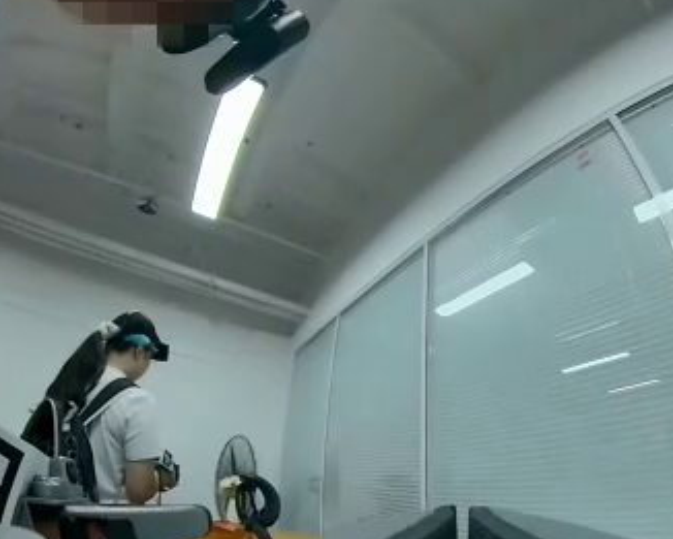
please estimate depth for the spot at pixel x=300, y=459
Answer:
2.51m.
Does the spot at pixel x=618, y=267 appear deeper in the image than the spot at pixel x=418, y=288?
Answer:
No.
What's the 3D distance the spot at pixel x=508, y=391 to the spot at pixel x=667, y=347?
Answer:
0.56m.
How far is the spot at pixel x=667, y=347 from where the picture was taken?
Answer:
0.48m.
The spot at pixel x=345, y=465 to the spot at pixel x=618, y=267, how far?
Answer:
1.85m.
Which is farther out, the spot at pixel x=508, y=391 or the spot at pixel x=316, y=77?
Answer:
The spot at pixel x=316, y=77.
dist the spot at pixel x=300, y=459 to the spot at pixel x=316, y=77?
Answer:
3.17m.
